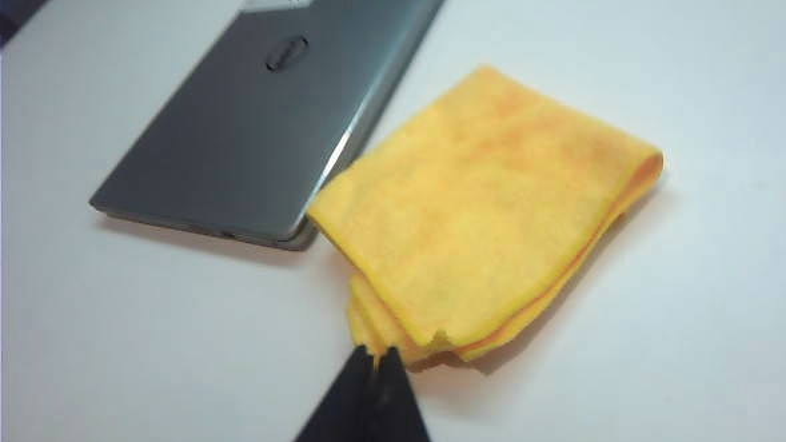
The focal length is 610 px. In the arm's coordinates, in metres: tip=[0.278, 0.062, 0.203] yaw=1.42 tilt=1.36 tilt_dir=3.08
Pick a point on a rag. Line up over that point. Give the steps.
Rag: at (487, 204)
Spot straight below the gripper: below the image
Gap right in the image: about -0.031 m
Gap up in the image: about 0.163 m
Image right, in the arm's axes = (cos(yaw), sin(yaw)) = (cos(1.42), sin(1.42)) = (0.150, 0.989)
Image up, in the arm's axes = (-sin(yaw), cos(yaw)) = (-0.989, 0.150)
Move = gap right * image right + gap up * image up = -0.031 * (0.150, 0.989) + 0.163 * (-0.989, 0.150) = (-0.166, -0.006) m
Target = tip + move = (0.278, 0.062) + (-0.166, -0.006) = (0.112, 0.056) m
Length of the move = sqrt((-0.166)^2 + (-0.006)^2) = 0.166 m
Already lined up (within 0.02 m)? 0.166 >= 0.02, so no
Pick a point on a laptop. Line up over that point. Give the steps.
Laptop: at (295, 84)
Spot straight below the gripper: below the image
Gap right in the image: about -0.179 m
Gap up in the image: about 0.320 m
Image right, in the arm's axes = (cos(yaw), sin(yaw)) = (cos(1.42), sin(1.42)) = (0.150, 0.989)
Image up, in the arm's axes = (-sin(yaw), cos(yaw)) = (-0.989, 0.150)
Move = gap right * image right + gap up * image up = -0.179 * (0.150, 0.989) + 0.320 * (-0.989, 0.150) = (-0.343, -0.129) m
Target = tip + move = (0.278, 0.062) + (-0.343, -0.129) = (-0.065, -0.067) m
Length of the move = sqrt((-0.343)^2 + (-0.129)^2) = 0.366 m
Already lined up (within 0.02 m)? 0.366 >= 0.02, so no
